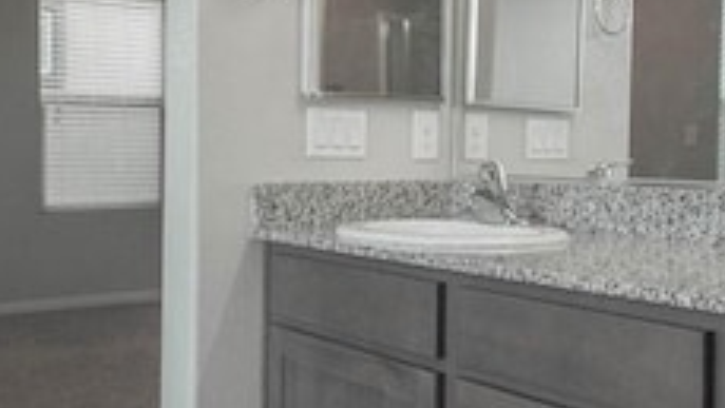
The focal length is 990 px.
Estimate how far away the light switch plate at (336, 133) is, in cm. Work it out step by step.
Opposite edges: (304, 133), (368, 133)
Actual span: about 14.7 cm
Apparent span = 368 - 304 = 64 px
Distance = focal length * actual span / apparent span = 990 * 14.7 / 64 = 227.4 cm
